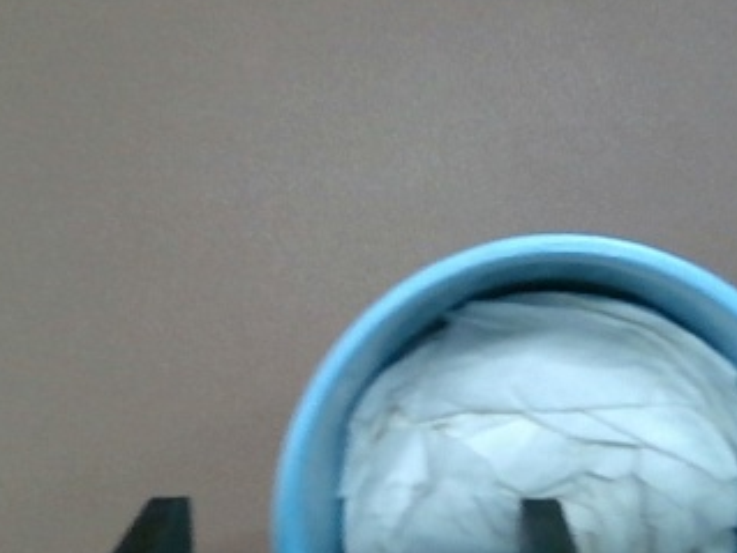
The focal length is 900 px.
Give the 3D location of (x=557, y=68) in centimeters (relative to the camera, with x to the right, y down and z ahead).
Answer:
(4.8, -5.3, 22.3)

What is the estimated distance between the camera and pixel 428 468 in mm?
158

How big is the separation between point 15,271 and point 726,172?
7.28 inches

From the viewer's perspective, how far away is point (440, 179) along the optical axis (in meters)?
0.226

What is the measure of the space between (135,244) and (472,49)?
101mm

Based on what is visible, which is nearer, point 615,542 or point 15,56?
point 615,542

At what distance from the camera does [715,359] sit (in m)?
0.166

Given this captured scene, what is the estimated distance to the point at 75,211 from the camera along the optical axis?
0.240 metres

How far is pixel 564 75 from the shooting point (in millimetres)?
223

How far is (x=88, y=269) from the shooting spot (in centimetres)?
23.8

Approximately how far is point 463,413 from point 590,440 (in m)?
0.023

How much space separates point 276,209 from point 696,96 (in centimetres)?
11.0

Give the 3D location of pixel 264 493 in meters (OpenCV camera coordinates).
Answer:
(-0.025, 0.053, 0.227)

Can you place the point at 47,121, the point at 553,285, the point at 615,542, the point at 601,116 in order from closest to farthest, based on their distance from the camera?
the point at 615,542 < the point at 553,285 < the point at 601,116 < the point at 47,121

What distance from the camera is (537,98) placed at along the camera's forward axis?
22.3 centimetres

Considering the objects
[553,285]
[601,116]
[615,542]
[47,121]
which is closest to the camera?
[615,542]

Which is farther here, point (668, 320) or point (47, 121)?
point (47, 121)

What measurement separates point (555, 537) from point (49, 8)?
19.4cm

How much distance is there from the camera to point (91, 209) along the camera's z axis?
9.42 inches

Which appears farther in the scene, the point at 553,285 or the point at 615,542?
the point at 553,285

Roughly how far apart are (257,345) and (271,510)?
0.132ft

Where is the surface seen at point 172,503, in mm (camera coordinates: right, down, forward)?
(-34, 39, 161)

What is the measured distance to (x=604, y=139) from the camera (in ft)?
0.722
